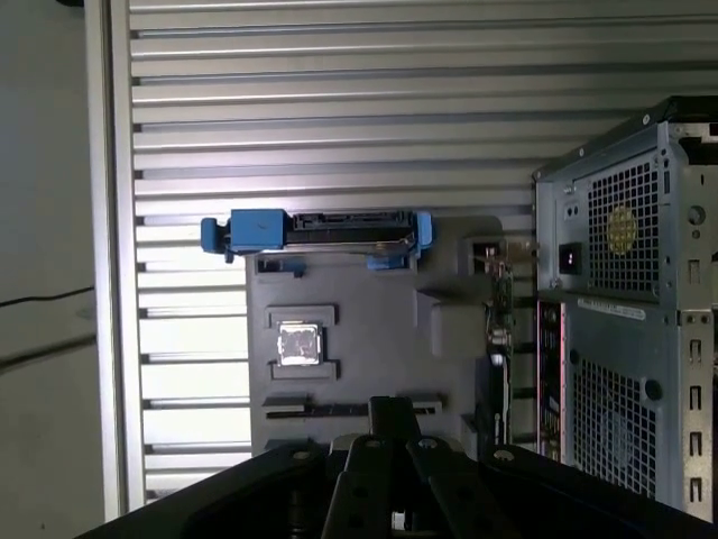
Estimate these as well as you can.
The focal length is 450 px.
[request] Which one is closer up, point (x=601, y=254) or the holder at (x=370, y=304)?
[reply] Should be point (x=601, y=254).
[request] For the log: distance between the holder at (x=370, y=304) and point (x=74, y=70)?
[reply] 124cm
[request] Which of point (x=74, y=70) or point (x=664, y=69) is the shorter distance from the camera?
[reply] point (x=664, y=69)
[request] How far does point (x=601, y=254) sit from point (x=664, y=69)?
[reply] That's roughly 20cm.
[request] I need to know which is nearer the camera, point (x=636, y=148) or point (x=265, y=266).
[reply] Point (x=636, y=148) sits closer.
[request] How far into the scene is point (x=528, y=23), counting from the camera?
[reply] Close to 37cm.
